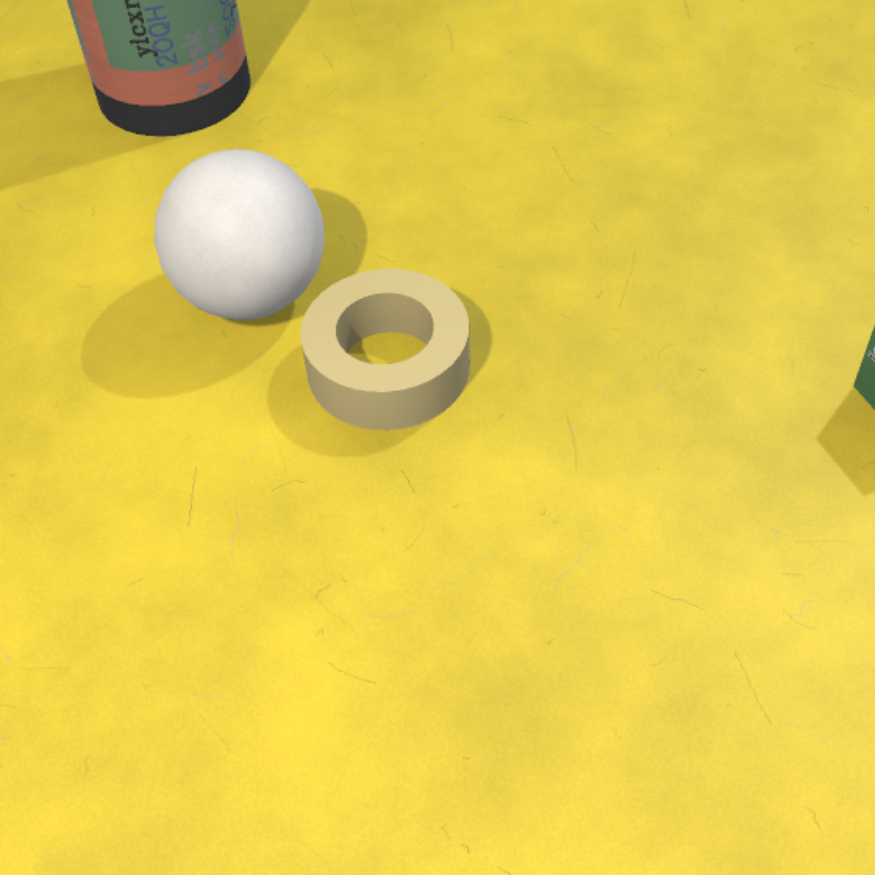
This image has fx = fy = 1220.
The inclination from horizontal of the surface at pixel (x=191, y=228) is 49°.
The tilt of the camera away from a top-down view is 38°.
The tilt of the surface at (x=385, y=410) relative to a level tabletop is 90°.
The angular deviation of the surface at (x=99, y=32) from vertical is 0°.
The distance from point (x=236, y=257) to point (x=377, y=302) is 5 cm.
